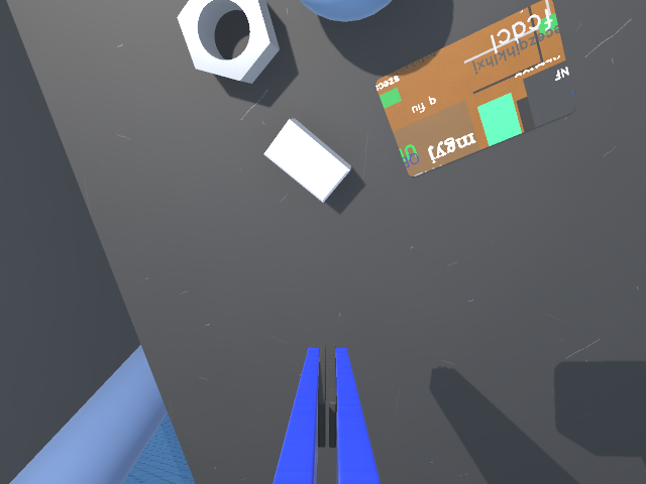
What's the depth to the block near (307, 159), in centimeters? ~19cm
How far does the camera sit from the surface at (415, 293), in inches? ~9in
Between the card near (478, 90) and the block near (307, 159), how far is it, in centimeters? ~9cm
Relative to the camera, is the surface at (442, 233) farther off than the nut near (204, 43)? yep
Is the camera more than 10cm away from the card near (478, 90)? yep
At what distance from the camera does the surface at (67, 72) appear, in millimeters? ~200mm
